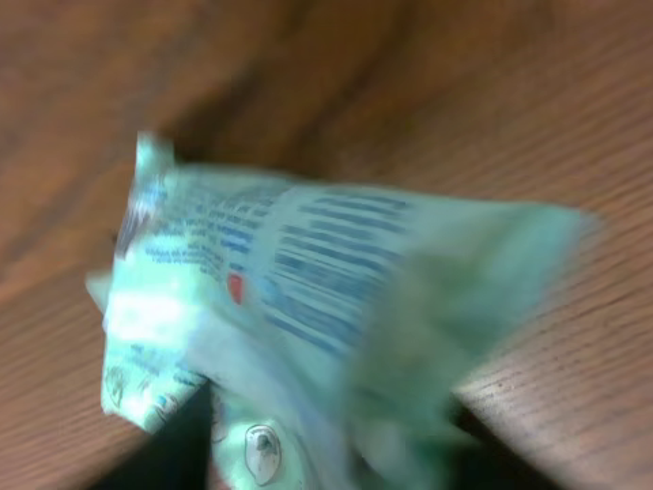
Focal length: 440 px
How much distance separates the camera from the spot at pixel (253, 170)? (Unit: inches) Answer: 5.4 inches
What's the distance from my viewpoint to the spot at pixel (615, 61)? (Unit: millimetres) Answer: 119 millimetres
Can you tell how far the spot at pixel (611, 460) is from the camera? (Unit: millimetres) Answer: 162 millimetres
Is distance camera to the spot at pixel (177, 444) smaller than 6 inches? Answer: yes
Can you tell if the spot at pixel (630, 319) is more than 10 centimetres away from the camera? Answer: yes
